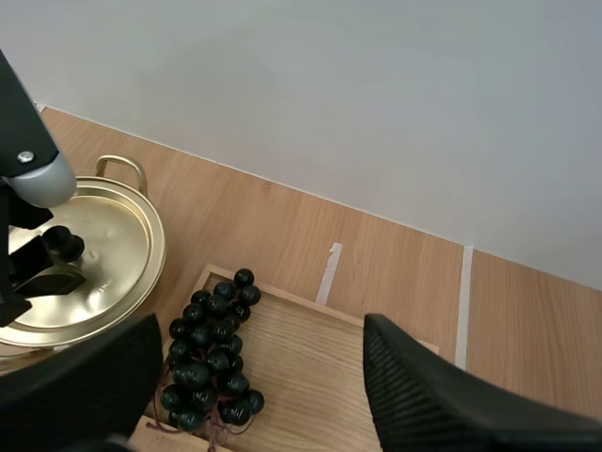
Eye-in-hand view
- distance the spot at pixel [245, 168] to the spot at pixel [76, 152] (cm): 22.4
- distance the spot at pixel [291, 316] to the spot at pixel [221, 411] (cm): 11.6
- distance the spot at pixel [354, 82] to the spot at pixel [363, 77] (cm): 1.0
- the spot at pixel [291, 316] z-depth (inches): 15.3
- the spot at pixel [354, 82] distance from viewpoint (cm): 33.1
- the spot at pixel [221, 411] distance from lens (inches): 12.3
